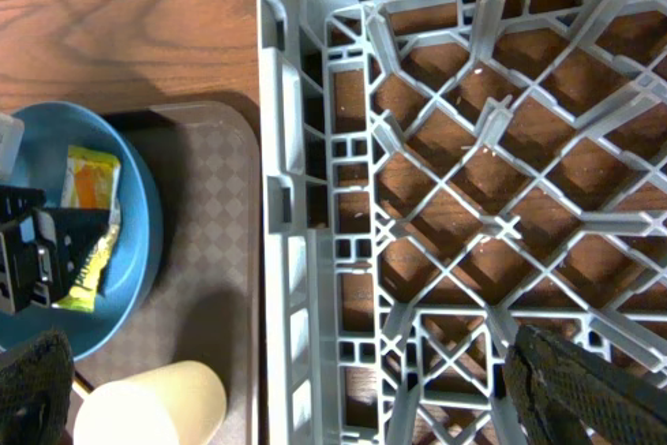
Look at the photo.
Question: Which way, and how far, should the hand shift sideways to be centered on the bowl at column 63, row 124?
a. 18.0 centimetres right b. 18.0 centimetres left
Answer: b. 18.0 centimetres left

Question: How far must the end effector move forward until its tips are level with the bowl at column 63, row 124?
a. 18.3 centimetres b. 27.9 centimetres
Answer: b. 27.9 centimetres

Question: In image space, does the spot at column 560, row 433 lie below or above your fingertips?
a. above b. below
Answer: b. below

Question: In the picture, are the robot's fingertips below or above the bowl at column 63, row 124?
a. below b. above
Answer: a. below

